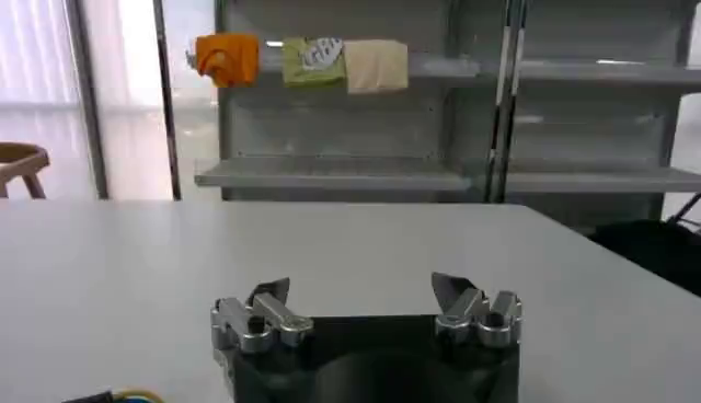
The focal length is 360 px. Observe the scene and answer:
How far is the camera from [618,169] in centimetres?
151.1

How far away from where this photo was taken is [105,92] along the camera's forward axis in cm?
166.9

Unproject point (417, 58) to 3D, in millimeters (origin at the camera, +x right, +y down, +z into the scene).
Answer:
(196, -465, 1122)

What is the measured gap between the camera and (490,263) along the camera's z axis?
1.375ft

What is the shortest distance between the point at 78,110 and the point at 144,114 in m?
0.321

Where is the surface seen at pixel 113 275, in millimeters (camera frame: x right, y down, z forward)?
(-246, 68, 366)

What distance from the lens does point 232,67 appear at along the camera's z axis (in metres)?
1.070

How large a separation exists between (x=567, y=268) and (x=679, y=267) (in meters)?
1.073

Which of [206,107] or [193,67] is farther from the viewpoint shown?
[206,107]

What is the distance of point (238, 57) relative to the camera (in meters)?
1.069

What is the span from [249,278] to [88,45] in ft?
6.052

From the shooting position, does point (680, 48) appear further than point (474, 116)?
Yes

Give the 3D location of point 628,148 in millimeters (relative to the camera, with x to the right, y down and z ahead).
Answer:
(1187, -261, 1558)

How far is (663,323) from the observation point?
1.003 ft

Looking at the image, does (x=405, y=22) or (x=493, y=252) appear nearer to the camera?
(x=493, y=252)

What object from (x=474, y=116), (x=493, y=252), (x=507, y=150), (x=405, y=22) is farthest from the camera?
(x=405, y=22)

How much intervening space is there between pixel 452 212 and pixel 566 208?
1222mm

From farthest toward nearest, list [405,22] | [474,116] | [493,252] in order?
[405,22]
[474,116]
[493,252]

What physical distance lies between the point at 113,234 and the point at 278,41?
118.4 cm

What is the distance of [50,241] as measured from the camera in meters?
0.449

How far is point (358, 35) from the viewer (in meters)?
1.433

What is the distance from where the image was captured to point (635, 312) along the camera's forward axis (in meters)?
0.320

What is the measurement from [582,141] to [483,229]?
132.5 centimetres
